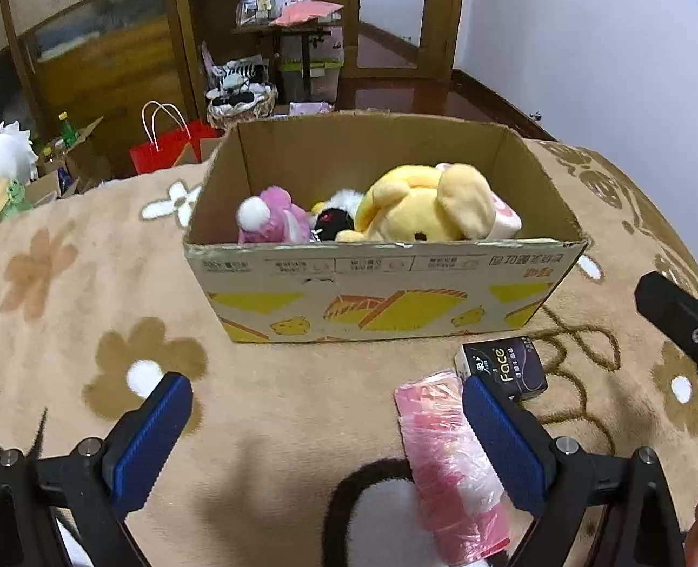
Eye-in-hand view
Input: I'd like the distance from the camera to the surface at column 572, row 362. [centimeters] Just the number.
Output: 23.3
Input: how far is the surface at column 572, row 362 from the surface at column 209, row 171 in real life
[centimeters] Just the number.
Output: 31.5
Input: Which is further into the scene, the surface at column 313, row 262 or the surface at column 234, row 187?
Output: surface at column 234, row 187
Input: How much distance separates the camera from the surface at column 131, row 291 in centimeters? Just the number.
Output: 26.5
Input: Tell me if the surface at column 495, row 495 is nearer to the camera than 30 centimeters. True or false?
Output: True
Input: Tell me how far into the scene the surface at column 236, row 295 sits, measured from the camera. [centimeters] Just the number.
Output: 18.9
Input: If you measured straight from the surface at column 495, row 495 to the surface at column 234, row 187 with a ruler, what would you get in centimeters? Just the number.
Output: 28.7
Input: Please estimate how far the surface at column 236, row 295 lies from the surface at column 313, row 262. [centimeters] Just the number.
Output: 5.6
